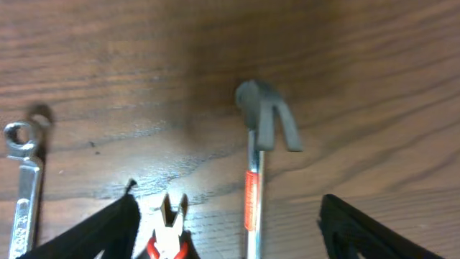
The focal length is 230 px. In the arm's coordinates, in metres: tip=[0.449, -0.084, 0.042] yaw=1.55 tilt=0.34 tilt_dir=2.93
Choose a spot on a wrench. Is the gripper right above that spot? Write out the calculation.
Wrench: at (23, 150)
Going straight down, the gripper lands at: (222, 175)
Offset right in the picture: about -0.117 m
Offset up in the picture: about 0.017 m
Picture right, in the arm's axes = (cos(yaw), sin(yaw)) = (cos(1.55), sin(1.55)) = (0.021, 1.000)
Picture up, in the arm's axes = (-sin(yaw), cos(yaw)) = (-1.000, 0.021)
Move = offset right * picture right + offset up * picture up = -0.117 * (0.021, 1.000) + 0.017 * (-1.000, 0.021) = (-0.019, -0.117) m
New position = tip + move = (0.449, -0.084) + (-0.019, -0.117) = (0.430, -0.201) m
Length of the move = sqrt((-0.019)^2 + (-0.117)^2) = 0.119 m
Lined up (within 0.02 m)? 0.119 >= 0.02, so no
